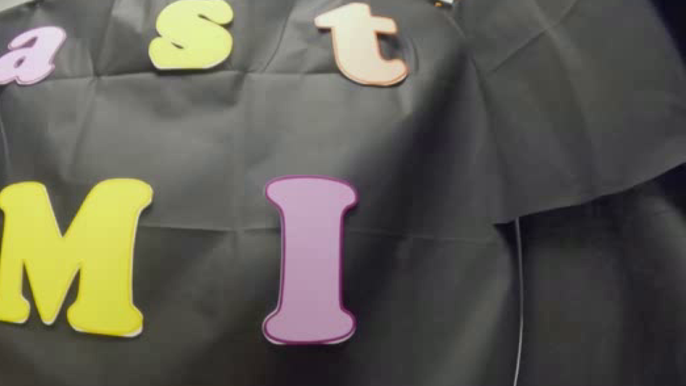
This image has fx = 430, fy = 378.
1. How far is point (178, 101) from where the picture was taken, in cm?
Approximately 82.6 cm.
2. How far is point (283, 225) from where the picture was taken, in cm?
Approximately 73.9 cm.
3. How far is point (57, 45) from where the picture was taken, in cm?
Approximately 88.2 cm.
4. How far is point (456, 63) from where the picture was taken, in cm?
Approximately 102.7 cm.
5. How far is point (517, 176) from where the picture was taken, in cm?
Approximately 95.0 cm.
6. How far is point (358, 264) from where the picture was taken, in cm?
Approximately 75.6 cm.
